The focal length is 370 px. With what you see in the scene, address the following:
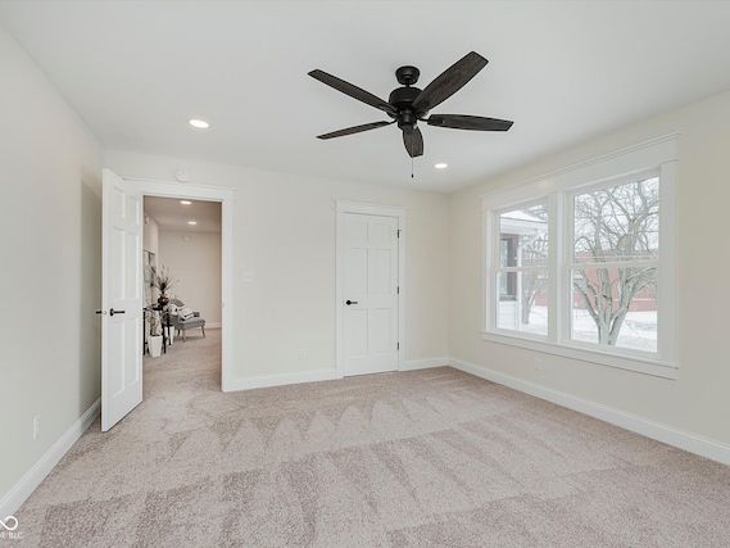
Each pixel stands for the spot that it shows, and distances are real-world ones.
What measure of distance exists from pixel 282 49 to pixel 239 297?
271 cm

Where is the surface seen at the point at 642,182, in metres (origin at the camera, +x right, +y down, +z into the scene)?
(2.29, -0.75, 2.92)

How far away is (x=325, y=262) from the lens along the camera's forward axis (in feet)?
14.7

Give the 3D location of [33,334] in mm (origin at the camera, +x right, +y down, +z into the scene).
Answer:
(-1918, 351, 2215)

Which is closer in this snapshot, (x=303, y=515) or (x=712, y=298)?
(x=303, y=515)

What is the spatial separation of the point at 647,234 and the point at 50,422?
4.50m

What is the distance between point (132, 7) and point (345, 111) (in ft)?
4.43

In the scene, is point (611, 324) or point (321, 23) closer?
point (321, 23)

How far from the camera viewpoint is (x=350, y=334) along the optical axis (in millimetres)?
4630

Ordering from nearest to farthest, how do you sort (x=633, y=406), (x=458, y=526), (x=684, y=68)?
(x=458, y=526) → (x=684, y=68) → (x=633, y=406)

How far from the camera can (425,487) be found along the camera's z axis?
210 cm

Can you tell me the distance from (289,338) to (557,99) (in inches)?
137

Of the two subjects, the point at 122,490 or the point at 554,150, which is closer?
the point at 122,490

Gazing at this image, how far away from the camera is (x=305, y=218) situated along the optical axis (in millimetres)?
4412

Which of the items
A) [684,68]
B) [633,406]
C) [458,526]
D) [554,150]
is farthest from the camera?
[554,150]

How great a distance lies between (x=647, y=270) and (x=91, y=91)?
4305 mm

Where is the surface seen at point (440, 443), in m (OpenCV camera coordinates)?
(0.56, 1.24, 2.65)

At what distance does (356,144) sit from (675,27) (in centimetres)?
227

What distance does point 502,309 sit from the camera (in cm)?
436

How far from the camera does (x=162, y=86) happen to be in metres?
2.45

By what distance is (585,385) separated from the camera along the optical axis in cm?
322

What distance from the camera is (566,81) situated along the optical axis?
2.26 m

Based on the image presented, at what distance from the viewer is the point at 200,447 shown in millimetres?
2678
